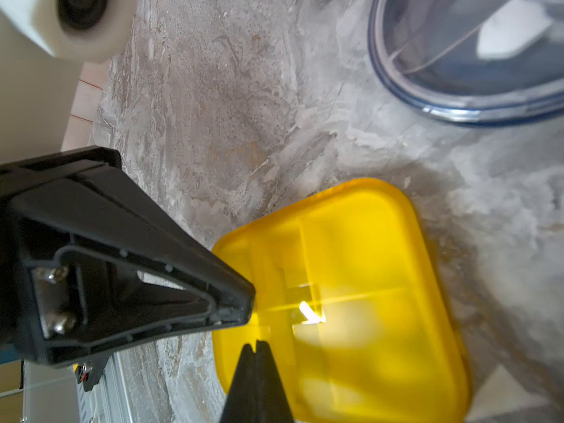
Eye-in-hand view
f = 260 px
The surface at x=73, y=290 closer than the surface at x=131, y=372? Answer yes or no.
yes
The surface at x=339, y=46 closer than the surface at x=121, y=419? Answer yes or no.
yes
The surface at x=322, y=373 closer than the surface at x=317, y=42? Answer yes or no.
yes
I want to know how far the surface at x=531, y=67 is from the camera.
0.078 meters, roughly.
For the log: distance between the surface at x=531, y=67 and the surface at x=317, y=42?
Around 0.082 meters, point to point.
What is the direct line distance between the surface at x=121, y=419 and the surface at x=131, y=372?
The distance is about 0.042 meters.
